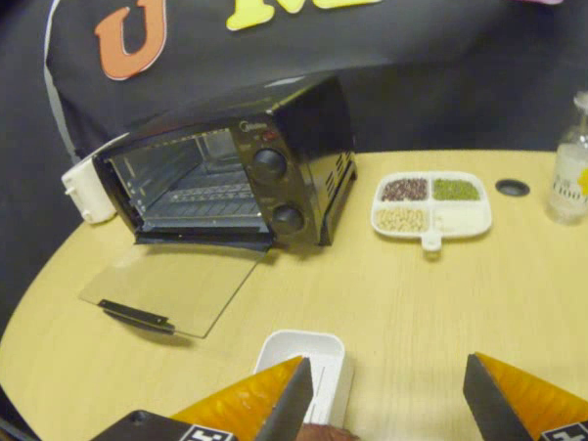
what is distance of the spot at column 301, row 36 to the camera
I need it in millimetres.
576 mm
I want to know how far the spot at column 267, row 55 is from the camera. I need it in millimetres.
622 mm
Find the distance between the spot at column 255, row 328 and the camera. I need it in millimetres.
323 mm
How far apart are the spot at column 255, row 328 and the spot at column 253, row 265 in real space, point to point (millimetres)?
112 mm
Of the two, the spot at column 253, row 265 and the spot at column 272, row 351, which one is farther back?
The spot at column 253, row 265
